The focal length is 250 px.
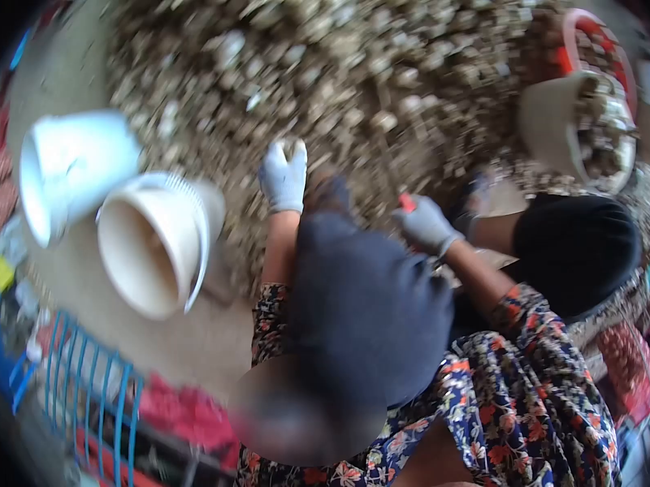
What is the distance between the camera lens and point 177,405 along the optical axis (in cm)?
117.8

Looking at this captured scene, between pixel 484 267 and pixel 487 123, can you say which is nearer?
pixel 484 267

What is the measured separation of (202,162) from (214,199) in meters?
0.106

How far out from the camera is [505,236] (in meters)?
0.371

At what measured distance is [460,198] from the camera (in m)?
0.493

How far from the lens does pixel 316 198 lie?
555 mm

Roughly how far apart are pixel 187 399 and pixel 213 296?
102.6cm

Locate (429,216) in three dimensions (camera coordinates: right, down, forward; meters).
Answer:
(0.156, -0.042, 0.351)

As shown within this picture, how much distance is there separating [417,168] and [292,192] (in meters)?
0.309

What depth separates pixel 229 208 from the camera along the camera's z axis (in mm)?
619

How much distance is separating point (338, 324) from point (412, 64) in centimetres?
51.3

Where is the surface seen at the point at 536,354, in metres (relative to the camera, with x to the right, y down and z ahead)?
(0.250, 0.131, 0.194)

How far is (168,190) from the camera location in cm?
45.4

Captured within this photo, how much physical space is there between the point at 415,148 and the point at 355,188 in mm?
167

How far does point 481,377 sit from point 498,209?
19.17 inches

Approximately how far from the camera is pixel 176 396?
1.189 meters

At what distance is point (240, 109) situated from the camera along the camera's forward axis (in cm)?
46.1

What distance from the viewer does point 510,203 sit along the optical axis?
50.8cm

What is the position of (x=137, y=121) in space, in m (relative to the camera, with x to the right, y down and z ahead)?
(-0.509, -0.331, 0.472)
